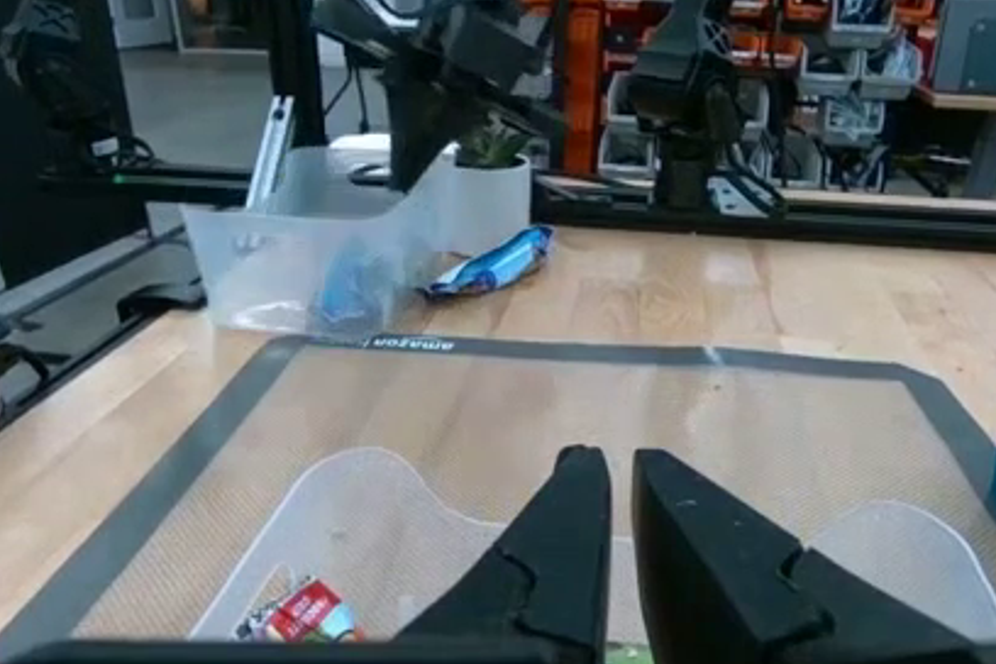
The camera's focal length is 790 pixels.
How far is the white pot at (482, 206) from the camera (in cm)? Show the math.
Physical size ≈ 7.0 cm
Edges: (445, 206), (528, 206)
Apparent size = 528 - 445 = 83 px
Distance = focal length * physical size / apparent size = 790 * 7.0 / 83 = 66.6 cm
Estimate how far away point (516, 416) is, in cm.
44.7
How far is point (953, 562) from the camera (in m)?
0.320
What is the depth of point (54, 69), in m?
0.700
